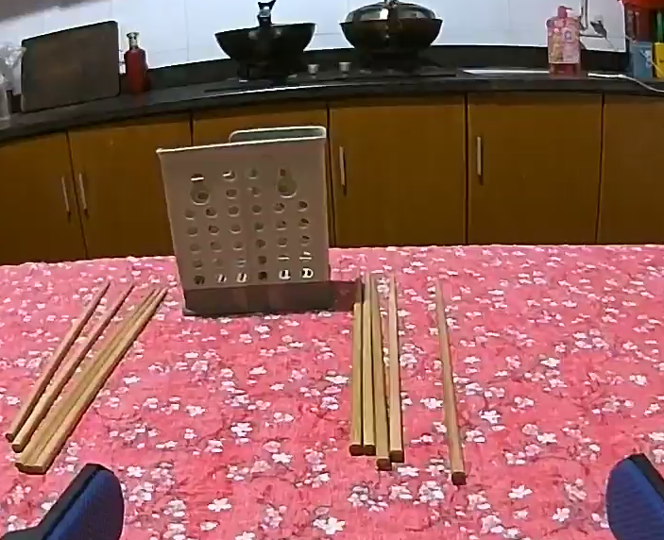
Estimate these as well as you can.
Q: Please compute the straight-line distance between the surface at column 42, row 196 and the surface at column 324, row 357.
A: My estimate is 58.8 inches.
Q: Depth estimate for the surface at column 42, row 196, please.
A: Estimated at 62.6 inches.
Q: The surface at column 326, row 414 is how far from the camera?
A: 13.3 inches from the camera.
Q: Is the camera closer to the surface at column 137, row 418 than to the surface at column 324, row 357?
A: Yes
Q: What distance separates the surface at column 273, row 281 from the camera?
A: Approximately 18.8 inches.
